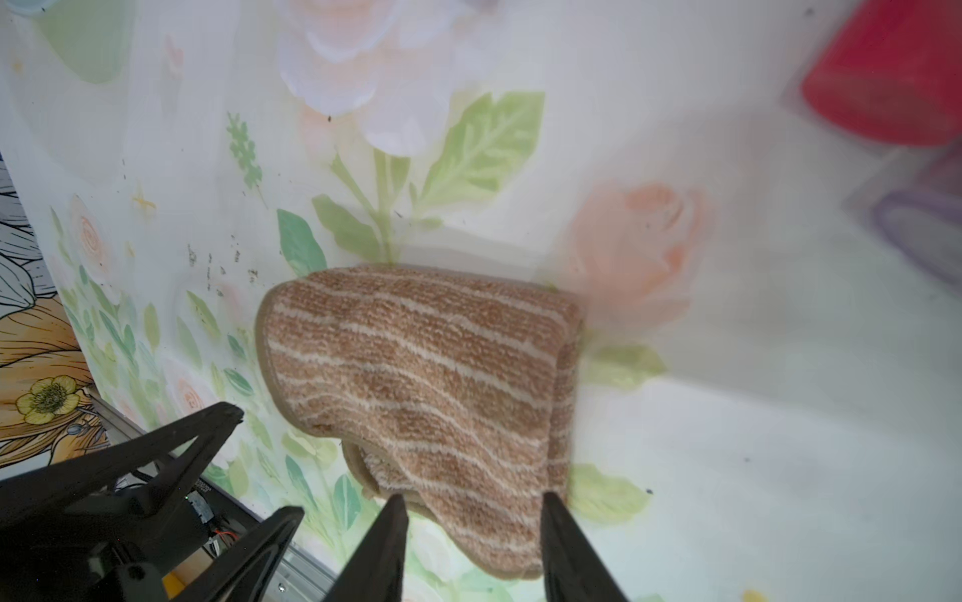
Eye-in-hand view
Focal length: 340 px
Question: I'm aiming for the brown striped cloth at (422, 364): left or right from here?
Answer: I'm going with left.

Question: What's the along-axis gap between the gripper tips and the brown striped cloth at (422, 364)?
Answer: Around 3.2 cm forward.

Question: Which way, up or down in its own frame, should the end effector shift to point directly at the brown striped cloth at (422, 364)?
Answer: It's up.

